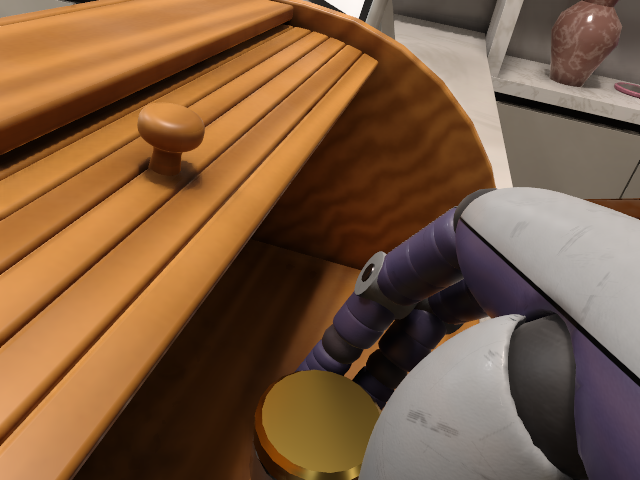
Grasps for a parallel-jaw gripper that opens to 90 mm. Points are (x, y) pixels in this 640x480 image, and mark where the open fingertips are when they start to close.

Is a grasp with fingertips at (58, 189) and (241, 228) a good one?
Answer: No

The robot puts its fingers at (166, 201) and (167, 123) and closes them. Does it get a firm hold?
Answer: Yes

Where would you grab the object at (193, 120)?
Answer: [[82, 139], [240, 176]]

